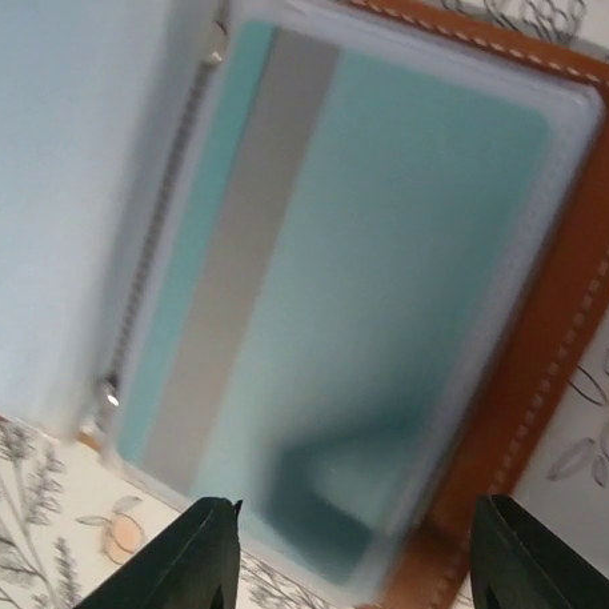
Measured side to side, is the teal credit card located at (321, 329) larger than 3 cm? Yes.
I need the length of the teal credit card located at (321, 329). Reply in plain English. Judging from the image, the teal credit card located at (321, 329) is about 8.5 cm long.
